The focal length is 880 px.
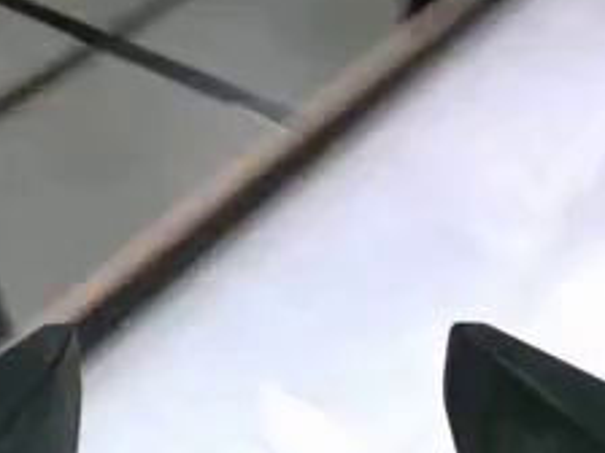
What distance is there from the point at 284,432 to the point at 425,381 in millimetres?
83

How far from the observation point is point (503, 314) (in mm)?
525

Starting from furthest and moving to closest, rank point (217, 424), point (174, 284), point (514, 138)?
1. point (514, 138)
2. point (174, 284)
3. point (217, 424)

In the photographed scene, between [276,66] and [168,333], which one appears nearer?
[168,333]

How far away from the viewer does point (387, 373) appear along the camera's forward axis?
49.3 cm

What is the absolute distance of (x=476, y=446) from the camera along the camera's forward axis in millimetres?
100

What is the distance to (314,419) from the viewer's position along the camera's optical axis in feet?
1.541

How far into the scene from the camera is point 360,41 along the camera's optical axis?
7.496 ft

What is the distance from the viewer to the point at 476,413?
0.329 ft

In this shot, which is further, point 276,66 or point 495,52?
point 276,66

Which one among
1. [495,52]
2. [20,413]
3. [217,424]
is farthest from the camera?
[495,52]

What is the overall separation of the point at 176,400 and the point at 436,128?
0.292 m

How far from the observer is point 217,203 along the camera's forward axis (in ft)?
1.872

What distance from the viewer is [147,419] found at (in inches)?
18.36

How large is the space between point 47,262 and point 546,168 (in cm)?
126.7

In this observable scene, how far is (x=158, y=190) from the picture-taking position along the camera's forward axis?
6.089ft

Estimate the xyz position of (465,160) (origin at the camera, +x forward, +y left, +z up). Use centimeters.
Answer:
(62.5, -11.0, 4.6)

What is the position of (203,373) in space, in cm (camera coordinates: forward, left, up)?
(49.1, 5.7, -8.3)

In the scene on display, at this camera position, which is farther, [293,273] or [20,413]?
[293,273]

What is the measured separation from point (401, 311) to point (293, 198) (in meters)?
0.118

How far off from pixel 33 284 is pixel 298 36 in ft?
3.407

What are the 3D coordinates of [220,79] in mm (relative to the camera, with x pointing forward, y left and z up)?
(2163, 212, 365)

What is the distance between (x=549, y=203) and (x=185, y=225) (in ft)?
0.776
